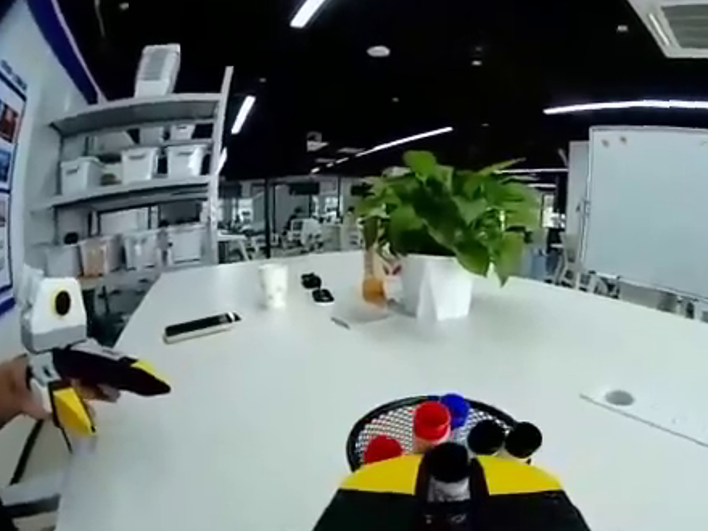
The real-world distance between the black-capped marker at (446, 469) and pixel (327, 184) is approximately 5.99 m.
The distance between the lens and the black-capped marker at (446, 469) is 0.10 m.
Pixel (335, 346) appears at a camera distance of 0.54 m.
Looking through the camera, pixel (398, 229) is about 0.57 m away.
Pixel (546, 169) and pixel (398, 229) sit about 5.01 m from each other.
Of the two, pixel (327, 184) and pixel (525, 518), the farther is pixel (327, 184).
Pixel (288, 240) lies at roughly 5.98 m from the camera.
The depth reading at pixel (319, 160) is 5.52 m.
